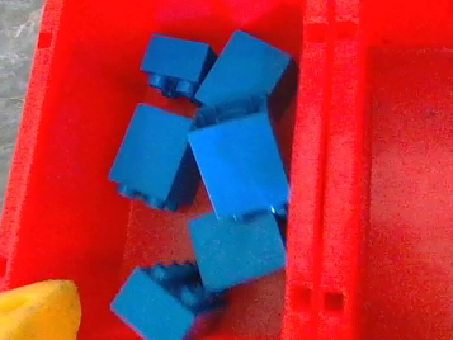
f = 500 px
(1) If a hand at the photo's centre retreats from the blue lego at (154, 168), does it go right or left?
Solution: right
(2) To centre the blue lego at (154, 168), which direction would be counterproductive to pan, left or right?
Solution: right
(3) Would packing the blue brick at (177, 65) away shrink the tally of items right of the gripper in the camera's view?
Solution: no
